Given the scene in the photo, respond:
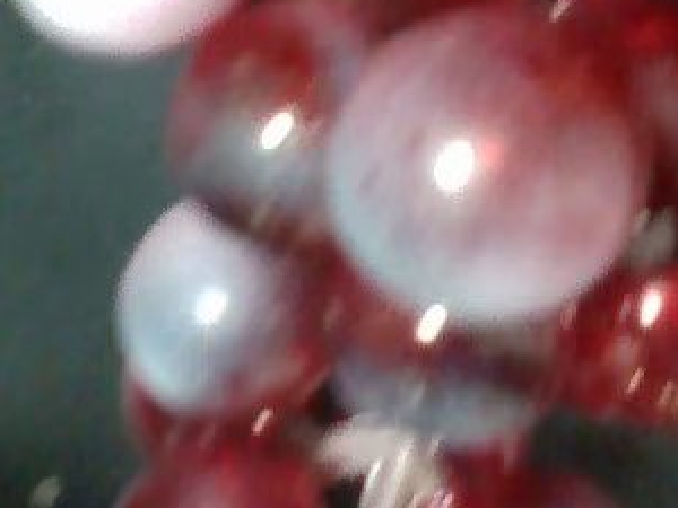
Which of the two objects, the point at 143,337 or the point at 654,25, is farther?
the point at 143,337

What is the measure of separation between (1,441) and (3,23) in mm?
46

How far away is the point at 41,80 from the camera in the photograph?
13.4 centimetres

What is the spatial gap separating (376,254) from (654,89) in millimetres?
22

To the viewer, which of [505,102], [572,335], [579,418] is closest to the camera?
[505,102]

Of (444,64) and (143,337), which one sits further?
(143,337)

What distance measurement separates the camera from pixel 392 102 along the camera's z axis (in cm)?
8.1

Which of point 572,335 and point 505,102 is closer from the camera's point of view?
point 505,102

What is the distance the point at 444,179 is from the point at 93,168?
2.63 inches

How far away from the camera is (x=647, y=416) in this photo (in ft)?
0.38

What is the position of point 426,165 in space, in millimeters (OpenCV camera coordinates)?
(5, -5, 79)

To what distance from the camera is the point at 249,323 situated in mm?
109

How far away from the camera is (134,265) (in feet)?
0.38

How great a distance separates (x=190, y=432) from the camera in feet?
0.39

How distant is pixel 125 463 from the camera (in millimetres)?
150

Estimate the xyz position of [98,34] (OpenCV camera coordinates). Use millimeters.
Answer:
(-17, -15, 93)

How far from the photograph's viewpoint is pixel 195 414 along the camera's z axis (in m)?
0.12

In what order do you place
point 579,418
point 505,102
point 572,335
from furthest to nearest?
1. point 579,418
2. point 572,335
3. point 505,102

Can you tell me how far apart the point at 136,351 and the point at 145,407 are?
12 millimetres

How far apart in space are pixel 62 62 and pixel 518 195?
0.07 meters

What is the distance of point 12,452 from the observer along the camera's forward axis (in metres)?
0.15

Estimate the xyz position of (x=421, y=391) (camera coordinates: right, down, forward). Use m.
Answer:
(0.006, 0.010, 0.101)
